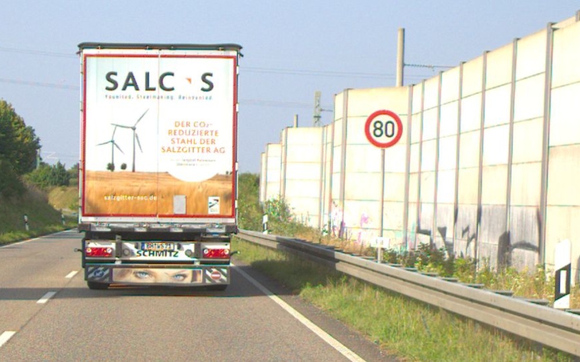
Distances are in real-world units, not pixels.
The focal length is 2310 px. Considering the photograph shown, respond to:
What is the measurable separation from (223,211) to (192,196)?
23.3 inches

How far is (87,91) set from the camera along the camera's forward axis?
35923 millimetres

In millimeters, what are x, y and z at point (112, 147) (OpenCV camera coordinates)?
(-2776, -522, 36013)

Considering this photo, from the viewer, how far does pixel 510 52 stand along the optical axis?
61554 millimetres

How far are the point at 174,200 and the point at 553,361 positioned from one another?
1634cm

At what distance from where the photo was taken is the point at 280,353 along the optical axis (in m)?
23.3

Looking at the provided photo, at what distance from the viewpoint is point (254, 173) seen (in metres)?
35.8

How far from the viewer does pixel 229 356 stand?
2256 centimetres

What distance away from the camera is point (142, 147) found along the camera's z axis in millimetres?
36019

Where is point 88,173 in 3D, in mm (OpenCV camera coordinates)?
(-3139, -108, 35966)

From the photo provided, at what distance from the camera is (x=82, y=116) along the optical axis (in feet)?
118

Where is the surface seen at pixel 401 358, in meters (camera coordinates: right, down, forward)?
(1.09, 1.73, 22.70)

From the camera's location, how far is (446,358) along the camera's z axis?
840 inches

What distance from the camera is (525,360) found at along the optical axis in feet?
68.8
